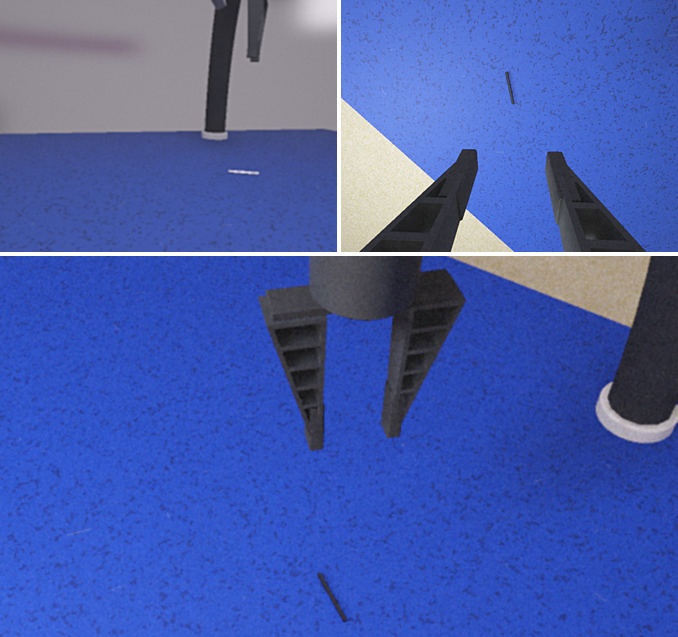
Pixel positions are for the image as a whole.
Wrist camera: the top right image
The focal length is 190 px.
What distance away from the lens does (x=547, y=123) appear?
14.01 inches

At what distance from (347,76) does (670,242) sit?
78.8cm

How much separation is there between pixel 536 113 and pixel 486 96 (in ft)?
0.32

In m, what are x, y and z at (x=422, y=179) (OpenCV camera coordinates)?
(-0.577, 0.359, 1.266)

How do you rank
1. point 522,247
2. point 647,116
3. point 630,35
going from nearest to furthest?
point 630,35, point 647,116, point 522,247

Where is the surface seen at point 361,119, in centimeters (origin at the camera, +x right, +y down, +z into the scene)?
(-86.2, -4.1, 111.6)

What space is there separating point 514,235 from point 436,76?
41.6 centimetres

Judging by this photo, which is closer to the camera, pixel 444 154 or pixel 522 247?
pixel 444 154

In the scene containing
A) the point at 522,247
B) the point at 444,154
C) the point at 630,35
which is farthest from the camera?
the point at 522,247

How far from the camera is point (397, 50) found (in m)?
0.32

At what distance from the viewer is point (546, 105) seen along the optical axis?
1.122 ft

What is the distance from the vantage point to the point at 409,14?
299mm

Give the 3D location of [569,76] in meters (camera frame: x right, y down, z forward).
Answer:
(0.102, -0.083, 0.320)

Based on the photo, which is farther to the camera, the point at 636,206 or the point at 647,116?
the point at 636,206

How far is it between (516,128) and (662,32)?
0.28 metres

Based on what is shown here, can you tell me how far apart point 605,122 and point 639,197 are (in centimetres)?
20.3

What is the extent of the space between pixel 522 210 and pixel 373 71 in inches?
16.39

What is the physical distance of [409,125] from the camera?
0.38 metres

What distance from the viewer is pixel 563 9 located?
28.3 cm

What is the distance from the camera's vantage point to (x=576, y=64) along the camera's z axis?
1.024 ft

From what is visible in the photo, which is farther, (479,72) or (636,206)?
(636,206)

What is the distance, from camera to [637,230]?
44.7 cm

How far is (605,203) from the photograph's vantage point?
421 millimetres
